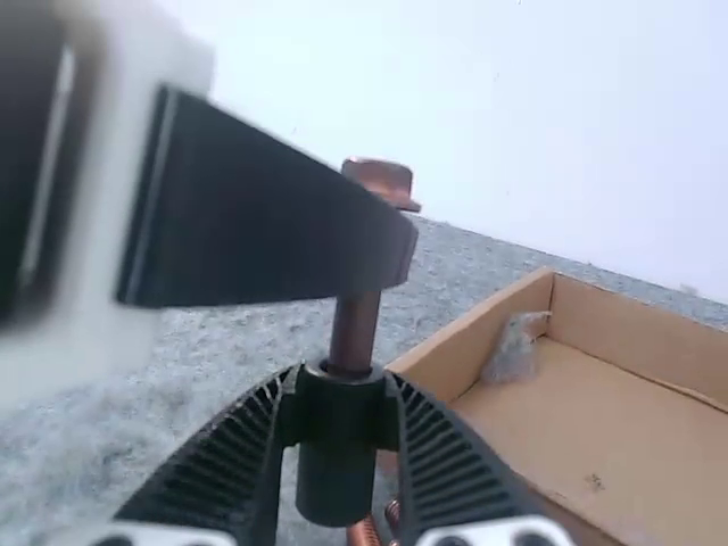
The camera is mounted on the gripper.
**Okay, the spot at pixel x=543, y=300 versus the black sleeve at x=338, y=437: which one's closer to the camera?**
the black sleeve at x=338, y=437

**distance the spot at pixel x=482, y=465 and the black sleeve at x=338, y=437
I need it in millimeters.**
36 mm

**depth from camera for the spot at pixel x=390, y=188
I need it in millimeters.**
114 mm

